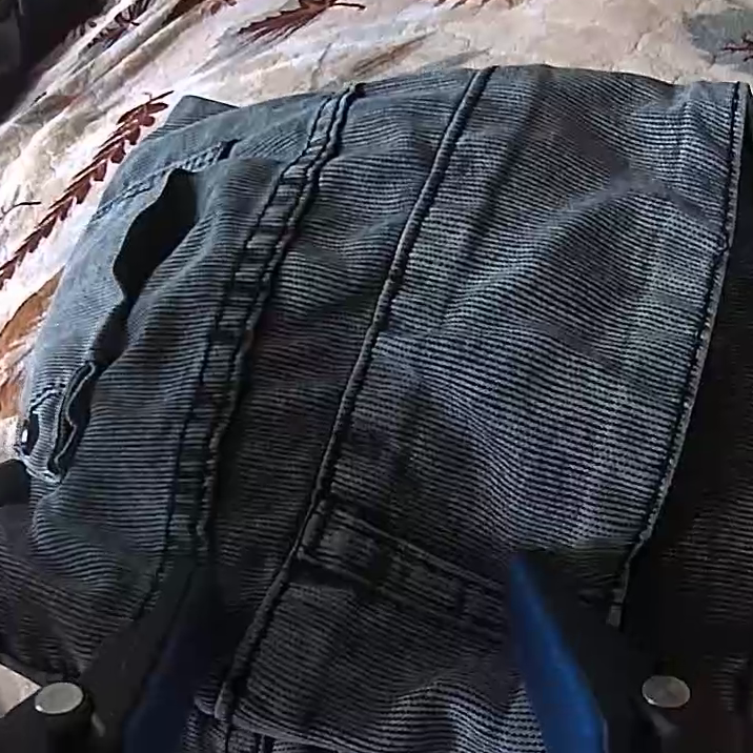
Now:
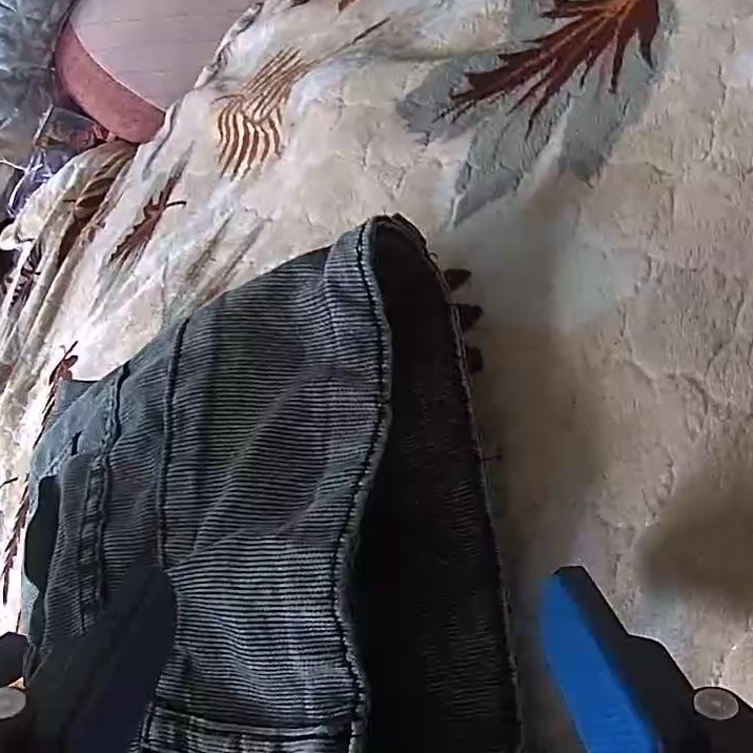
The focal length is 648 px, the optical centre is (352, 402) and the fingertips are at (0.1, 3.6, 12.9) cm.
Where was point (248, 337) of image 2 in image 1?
[571, 119]
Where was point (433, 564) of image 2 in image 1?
[718, 447]
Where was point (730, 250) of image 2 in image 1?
out of view
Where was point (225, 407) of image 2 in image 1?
[528, 174]
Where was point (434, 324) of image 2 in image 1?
out of view
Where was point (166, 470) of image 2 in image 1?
[425, 212]
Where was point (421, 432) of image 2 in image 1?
[732, 305]
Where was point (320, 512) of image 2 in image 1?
[654, 353]
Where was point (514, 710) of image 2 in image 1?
out of view
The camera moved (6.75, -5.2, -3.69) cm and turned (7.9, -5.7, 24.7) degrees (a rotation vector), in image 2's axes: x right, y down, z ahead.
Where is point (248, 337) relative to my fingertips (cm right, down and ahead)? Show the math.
Same point in image 1: (571, 119)
Lens distortion: large, but it mostly cancels out here
Corrected for the turn = (571, 119) rotated by (-7.9, 5.7, -24.7) degrees = (510, 136)
Parallax in x = 510 - 248 = 262 px
Pixels from centre = 510 - 352 = 158 px
Depth = (focal length * move right - pixels from centre * move ahead) / parallax = (648 * 6.75 - 158 * (-3.69)) / 262 = (4374 - (-583.02)) / 262 = 4957.02 / 262 = 18.9 cm
Right of the camera = (x - centre x) * depth / focal length = (248 - 352) * 18.9 / 648 = -3.0 cm
Down from the camera = (y - centre y) * depth / focal length = (337 - 402) * 18.9 / 648 = -1.9 cm
From the fingertips = (right, down, depth) - fingertips = (-3.0, -1.9, 18.9) - (0.1, 3.6, 12.9) = (-3.1, -5.5, 6.0) cm
Is that point where the fingertips would close? no
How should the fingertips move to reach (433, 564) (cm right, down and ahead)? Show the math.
Same point in image 1: (718, 447)
Lens distortion: too large to triangulate
Depth by eye: about 14.4 cm
Right of the camera = (x - centre x) * depth / focal length = (433 - 352) * 14.4 / 648 = 1.8 cm
Down from the camera = (y - centre y) * depth / focal length = (564 - 402) * 14.4 / 648 = 3.6 cm
From the fingertips = (right, down, depth) - fingertips = (1.8, 3.6, 14.4) - (0.1, 3.6, 12.9) = (1.7, 0.0, 1.5) cm
Is that point where the fingertips would close? maybe
